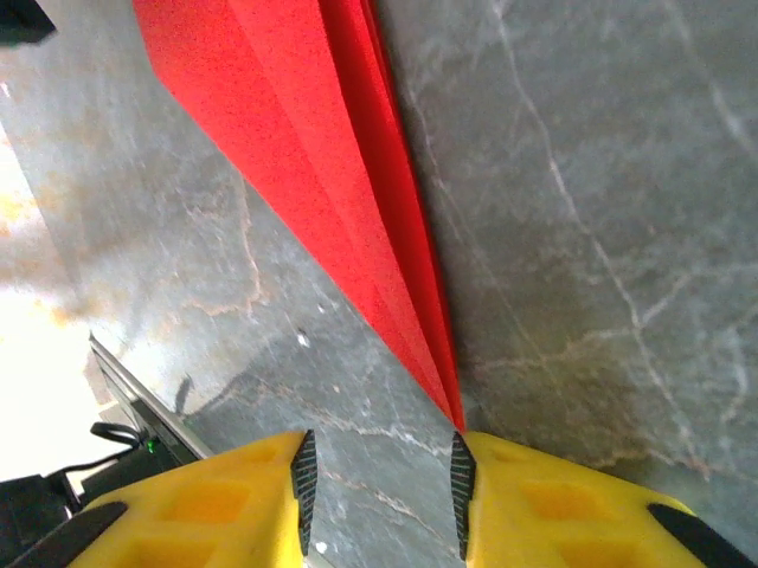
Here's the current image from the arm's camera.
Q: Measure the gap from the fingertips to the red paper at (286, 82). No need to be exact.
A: Around 3 inches, I'd say.
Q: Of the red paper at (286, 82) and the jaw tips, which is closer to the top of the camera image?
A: The red paper at (286, 82) is nearer the top of the camera image than the jaw tips.
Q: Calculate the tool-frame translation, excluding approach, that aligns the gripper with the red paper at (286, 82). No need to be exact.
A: Go 1 inch left and 3 inches up.
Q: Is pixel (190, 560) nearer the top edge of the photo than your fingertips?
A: No.
